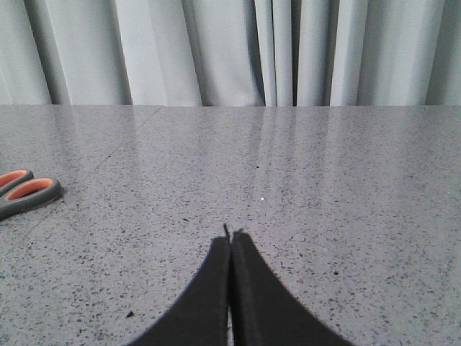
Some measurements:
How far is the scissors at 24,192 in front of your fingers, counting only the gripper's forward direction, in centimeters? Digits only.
21.2
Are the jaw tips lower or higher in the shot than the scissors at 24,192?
lower
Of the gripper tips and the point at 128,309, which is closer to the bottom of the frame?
the point at 128,309
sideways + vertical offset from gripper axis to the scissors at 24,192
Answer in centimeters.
19.6 left, 7.2 down
